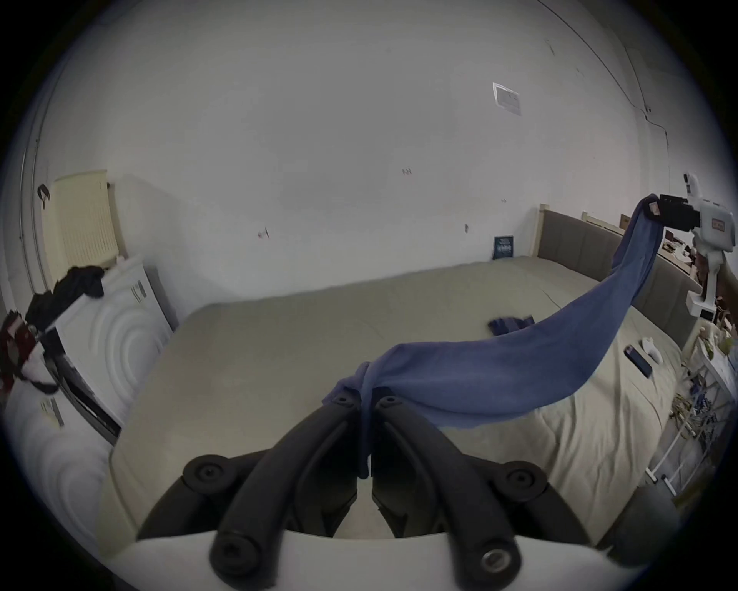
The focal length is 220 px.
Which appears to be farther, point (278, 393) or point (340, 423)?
point (278, 393)

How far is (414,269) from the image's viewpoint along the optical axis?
107.1cm

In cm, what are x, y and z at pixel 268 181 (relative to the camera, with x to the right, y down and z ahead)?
(-40.3, -45.9, 73.7)

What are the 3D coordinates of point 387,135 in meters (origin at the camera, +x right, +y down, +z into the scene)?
(0.076, -0.674, 0.753)

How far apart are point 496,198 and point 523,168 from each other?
1.053ft

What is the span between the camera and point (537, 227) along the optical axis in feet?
3.598

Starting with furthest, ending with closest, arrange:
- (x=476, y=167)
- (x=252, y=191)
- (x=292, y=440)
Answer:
(x=476, y=167) → (x=252, y=191) → (x=292, y=440)

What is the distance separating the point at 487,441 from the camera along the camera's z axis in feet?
0.992

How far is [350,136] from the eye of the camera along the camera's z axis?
72.7 cm

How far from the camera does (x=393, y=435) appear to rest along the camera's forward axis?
0.070 meters

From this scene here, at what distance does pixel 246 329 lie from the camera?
66.7 cm

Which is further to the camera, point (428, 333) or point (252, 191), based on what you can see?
point (252, 191)

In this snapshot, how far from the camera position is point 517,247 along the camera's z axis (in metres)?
1.183

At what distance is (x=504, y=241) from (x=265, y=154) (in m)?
1.332

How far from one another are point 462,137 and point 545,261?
860 millimetres

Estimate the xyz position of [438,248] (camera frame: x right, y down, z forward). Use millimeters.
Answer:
(351, -242, 1054)

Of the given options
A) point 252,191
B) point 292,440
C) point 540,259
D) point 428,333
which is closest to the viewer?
point 292,440

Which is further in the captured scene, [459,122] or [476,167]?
[476,167]

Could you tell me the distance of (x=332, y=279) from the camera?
993 mm

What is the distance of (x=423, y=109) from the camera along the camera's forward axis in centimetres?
71.4

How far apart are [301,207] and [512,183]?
3.764 feet

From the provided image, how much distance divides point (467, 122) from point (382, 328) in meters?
1.052

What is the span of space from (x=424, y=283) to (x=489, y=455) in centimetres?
70.3
